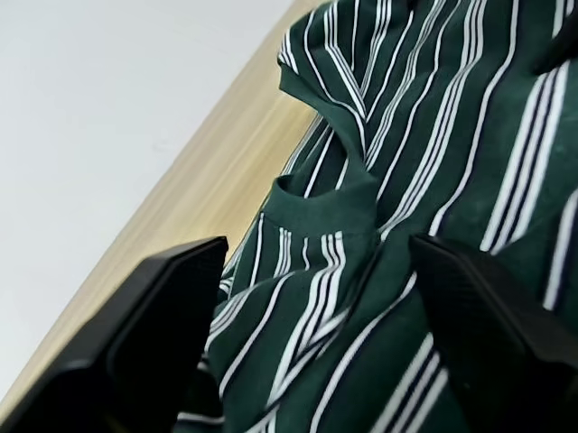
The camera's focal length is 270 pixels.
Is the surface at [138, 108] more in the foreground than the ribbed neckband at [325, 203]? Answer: no
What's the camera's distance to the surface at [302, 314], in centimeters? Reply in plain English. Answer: The surface at [302, 314] appears at a camera distance of 11.2 centimeters.
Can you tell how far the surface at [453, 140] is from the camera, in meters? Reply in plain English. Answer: The distance between the lens and the surface at [453, 140] is 0.128 meters.
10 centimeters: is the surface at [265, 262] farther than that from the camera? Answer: yes
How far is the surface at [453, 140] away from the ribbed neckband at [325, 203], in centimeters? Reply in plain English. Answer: The vector from the surface at [453, 140] to the ribbed neckband at [325, 203] has a length of 6.6 centimeters.
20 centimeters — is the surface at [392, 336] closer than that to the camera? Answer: yes
